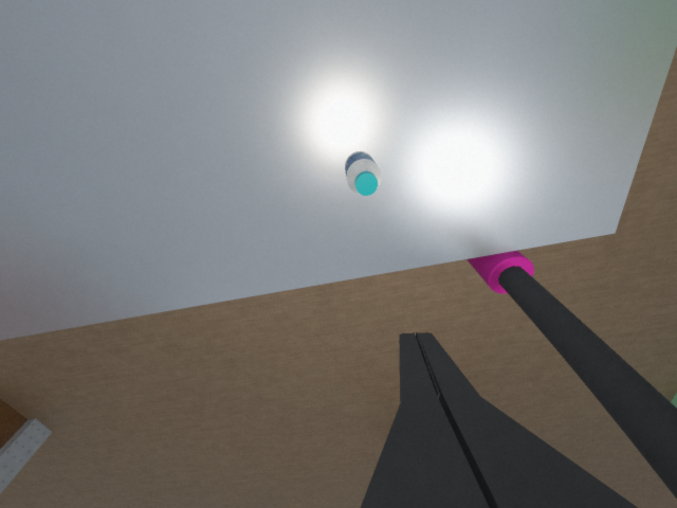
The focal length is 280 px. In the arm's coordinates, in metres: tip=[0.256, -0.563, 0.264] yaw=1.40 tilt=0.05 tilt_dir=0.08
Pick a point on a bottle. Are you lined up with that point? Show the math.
Bottle: pixel (362, 174)
Going straight down, the gripper lands at: (360, 179)
Error right in the picture ≈ 0.004 m
Error up in the picture ≈ 0.006 m
Picture right, in the arm's axes = (cos(yaw), sin(yaw)) = (cos(1.40), sin(1.40)) = (0.170, 0.985)
Picture up, in the arm's axes = (-sin(yaw), cos(yaw)) = (-0.985, 0.170)
Move = error right * picture right + error up * picture up = 0.004 * (0.170, 0.985) + 0.006 * (-0.985, 0.170) = (-0.005, 0.005) m
Goal = tip + move = (0.256, -0.563) + (-0.005, 0.005) = (0.251, -0.558) m
Distance to move = sqrt((-0.005)^2 + 0.005^2) = 0.007 m
Lined up (within 0.02 m)? 0.007 < 0.02, so yes
